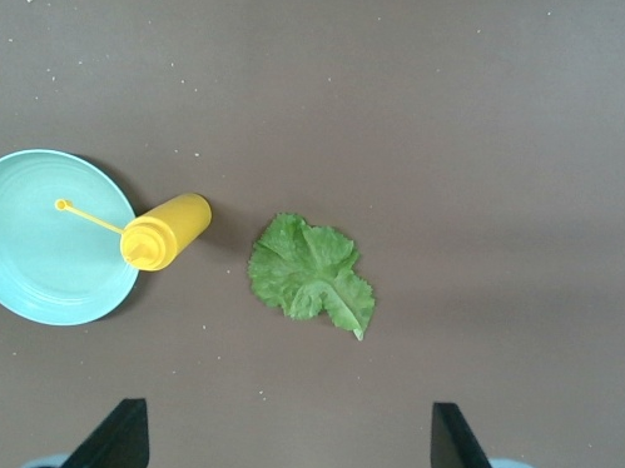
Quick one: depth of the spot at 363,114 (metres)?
0.515 metres
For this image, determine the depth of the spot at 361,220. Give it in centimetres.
54.2 centimetres
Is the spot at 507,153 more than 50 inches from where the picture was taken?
No
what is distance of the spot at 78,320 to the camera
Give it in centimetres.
55.9 centimetres
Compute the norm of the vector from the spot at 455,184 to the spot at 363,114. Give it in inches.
5.0 inches
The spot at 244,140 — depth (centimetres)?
52.7 centimetres
